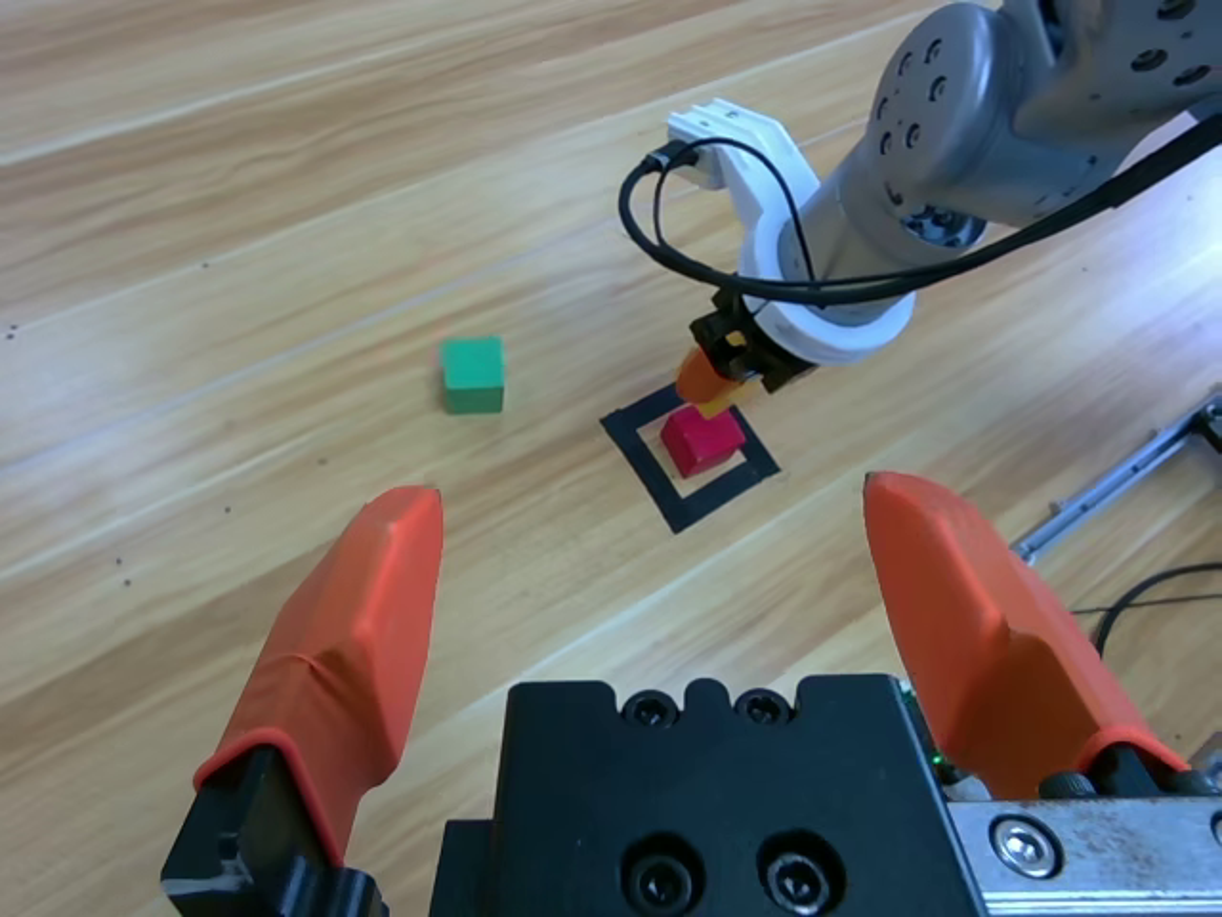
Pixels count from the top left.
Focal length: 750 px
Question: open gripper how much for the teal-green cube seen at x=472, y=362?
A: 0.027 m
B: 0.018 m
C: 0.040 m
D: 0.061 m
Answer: C

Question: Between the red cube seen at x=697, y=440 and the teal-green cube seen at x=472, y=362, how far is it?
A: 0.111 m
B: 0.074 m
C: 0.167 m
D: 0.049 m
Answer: C

